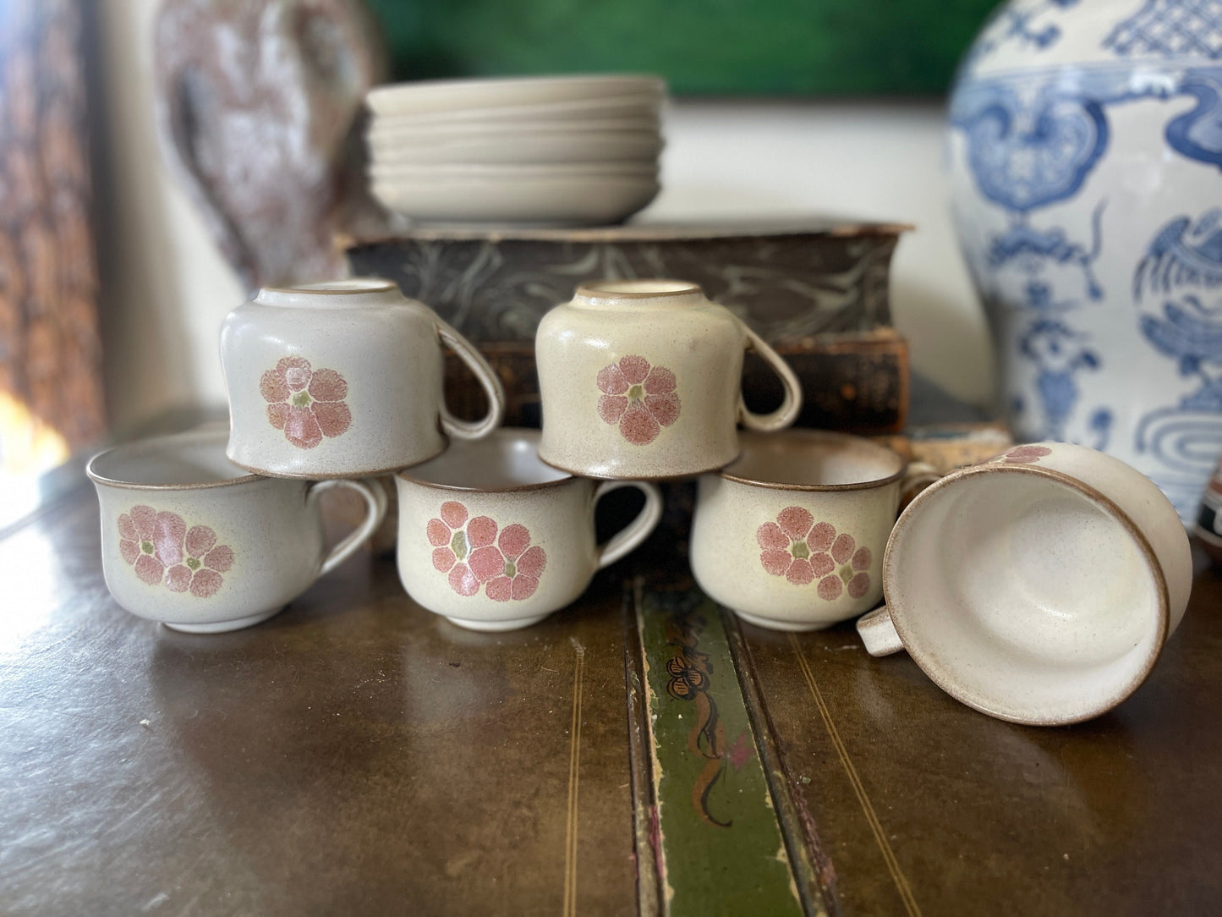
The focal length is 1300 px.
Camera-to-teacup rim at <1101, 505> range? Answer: 16.2 inches
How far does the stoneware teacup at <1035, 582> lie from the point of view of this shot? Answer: 18.8 inches
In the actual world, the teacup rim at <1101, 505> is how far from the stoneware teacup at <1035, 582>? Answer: 2.8 inches
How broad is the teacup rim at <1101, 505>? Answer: 3.7 inches
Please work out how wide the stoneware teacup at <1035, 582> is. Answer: 3.8 inches
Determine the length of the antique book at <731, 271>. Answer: 9.4 inches
